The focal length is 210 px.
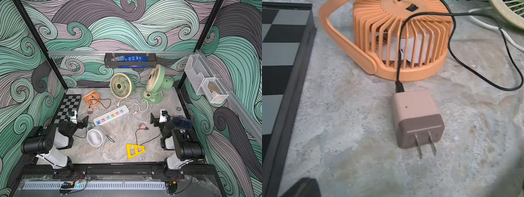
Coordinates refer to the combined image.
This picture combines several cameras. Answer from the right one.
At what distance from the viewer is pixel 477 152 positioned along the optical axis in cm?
19.9

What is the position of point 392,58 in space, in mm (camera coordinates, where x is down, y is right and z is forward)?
(-45, 1, 249)

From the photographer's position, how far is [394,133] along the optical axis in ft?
0.688

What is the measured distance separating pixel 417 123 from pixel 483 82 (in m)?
0.122

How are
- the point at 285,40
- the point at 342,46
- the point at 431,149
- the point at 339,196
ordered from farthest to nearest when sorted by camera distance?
1. the point at 342,46
2. the point at 285,40
3. the point at 431,149
4. the point at 339,196

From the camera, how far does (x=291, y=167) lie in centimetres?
18.7

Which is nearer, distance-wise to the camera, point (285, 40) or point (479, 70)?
point (285, 40)

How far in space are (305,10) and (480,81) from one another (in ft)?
0.797

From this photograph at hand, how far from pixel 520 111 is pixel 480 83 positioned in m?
0.054

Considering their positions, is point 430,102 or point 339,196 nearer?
point 339,196

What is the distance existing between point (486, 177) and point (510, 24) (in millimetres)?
287

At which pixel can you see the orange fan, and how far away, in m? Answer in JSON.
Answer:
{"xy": [381, 6], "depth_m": 0.247}

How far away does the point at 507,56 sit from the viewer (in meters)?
0.294

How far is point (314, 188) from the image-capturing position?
102 mm

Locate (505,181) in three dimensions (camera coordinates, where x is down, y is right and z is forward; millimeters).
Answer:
(66, 98, 182)

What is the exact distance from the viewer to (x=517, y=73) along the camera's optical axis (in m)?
0.271

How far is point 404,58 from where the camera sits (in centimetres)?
23.6

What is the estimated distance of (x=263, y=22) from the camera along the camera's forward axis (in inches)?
9.89
